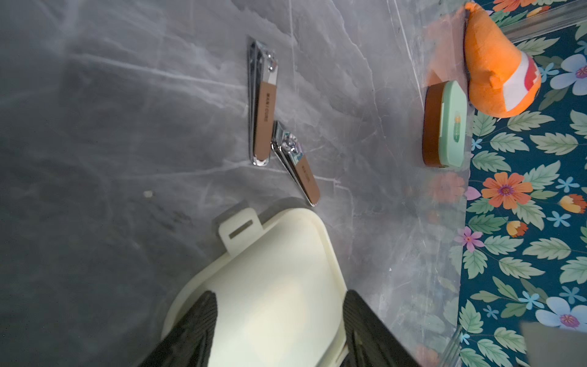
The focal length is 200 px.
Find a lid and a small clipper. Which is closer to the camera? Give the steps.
Lid: at (453, 115), depth ≈ 28.1 cm
Small clipper: at (286, 146), depth ≈ 12.1 cm
Comparison: 12.1 < 28.1
Answer: small clipper
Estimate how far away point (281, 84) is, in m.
0.122
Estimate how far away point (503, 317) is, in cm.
51.1
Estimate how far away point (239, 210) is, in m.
0.109
